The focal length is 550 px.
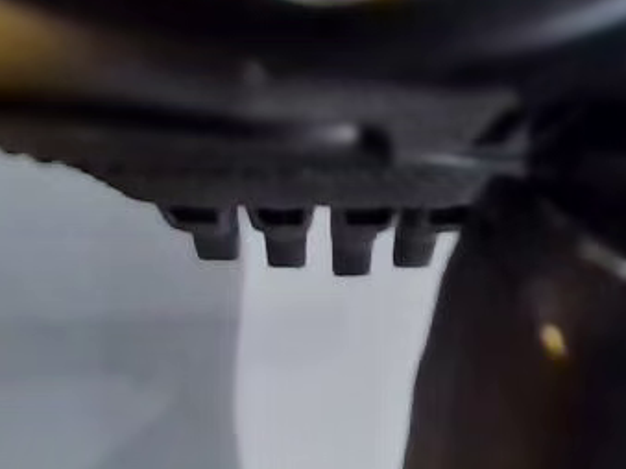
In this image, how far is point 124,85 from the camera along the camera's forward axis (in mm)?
57

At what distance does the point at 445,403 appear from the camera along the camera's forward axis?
0.065 m

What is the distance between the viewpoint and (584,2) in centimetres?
4.9

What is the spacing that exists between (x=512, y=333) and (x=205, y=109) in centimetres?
3.8

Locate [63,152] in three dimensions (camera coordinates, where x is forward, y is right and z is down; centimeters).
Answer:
(6.3, -2.7, -0.9)

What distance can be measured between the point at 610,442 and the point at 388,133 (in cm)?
3.5

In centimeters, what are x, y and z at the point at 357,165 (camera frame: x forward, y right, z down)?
(6.2, 0.5, -0.7)

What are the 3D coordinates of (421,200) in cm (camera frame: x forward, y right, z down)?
(6.8, 1.3, -0.4)

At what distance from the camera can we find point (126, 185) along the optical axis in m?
0.070

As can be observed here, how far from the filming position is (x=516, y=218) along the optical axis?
58 mm

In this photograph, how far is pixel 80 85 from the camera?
2.26 inches

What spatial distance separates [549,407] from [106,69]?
2.08 inches

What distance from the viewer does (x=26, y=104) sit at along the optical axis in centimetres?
5.9

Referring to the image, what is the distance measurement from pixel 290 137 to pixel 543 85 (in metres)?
0.024

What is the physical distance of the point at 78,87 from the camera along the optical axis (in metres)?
0.058

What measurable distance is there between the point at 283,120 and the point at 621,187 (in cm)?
3.3

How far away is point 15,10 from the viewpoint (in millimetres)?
53

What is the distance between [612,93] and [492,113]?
0.035ft
